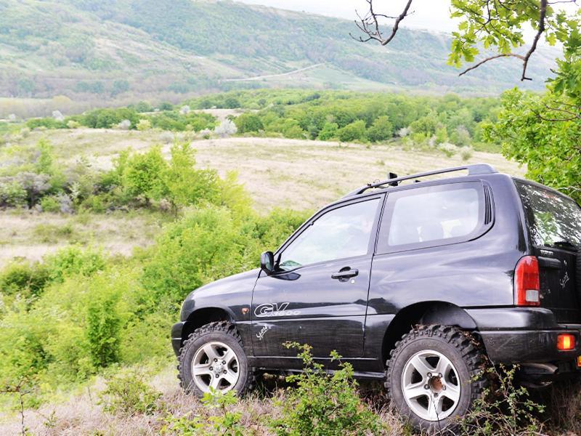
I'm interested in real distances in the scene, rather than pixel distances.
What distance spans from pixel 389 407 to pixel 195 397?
2.02m

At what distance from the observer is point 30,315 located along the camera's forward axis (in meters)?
22.2

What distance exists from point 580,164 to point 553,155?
1.19 meters

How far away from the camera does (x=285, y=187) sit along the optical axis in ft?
219

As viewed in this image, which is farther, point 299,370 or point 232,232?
point 232,232

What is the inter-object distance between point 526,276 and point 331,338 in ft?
5.33

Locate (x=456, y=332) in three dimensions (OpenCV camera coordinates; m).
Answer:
(1.13, 0.78, 3.96)

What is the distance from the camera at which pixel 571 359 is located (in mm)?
3885

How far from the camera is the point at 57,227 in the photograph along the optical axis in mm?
50469

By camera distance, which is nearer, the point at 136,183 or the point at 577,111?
the point at 577,111

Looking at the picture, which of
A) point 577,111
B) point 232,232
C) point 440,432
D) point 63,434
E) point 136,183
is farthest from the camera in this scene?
point 136,183

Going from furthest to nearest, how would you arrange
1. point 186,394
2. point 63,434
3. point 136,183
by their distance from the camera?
point 136,183
point 186,394
point 63,434

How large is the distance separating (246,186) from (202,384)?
6047 centimetres

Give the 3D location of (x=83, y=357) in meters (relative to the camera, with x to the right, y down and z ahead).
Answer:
(-6.15, 4.13, 17.30)

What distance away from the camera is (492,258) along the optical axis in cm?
392

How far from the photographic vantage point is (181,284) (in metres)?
26.7

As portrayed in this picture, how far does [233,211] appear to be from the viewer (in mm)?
50375

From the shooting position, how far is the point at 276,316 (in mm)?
5184

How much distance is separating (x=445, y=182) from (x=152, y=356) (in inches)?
589

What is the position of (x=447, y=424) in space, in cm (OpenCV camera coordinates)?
(105, 137, 388)

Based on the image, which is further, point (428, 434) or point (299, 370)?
point (299, 370)

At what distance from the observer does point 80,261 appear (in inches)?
1399

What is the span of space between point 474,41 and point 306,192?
195 feet
